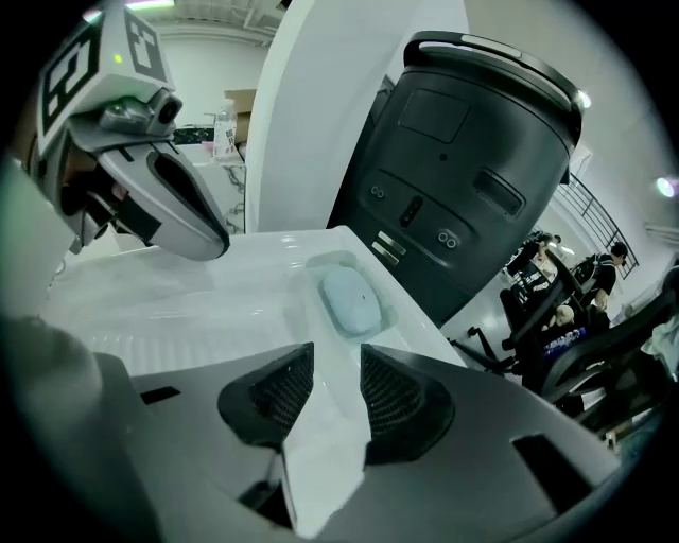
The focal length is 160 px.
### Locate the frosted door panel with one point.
frosted door panel not found

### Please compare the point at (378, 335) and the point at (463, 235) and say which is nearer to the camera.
point at (378, 335)

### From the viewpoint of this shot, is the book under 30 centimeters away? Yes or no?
book not visible

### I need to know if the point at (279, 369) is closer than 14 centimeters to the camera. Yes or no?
yes

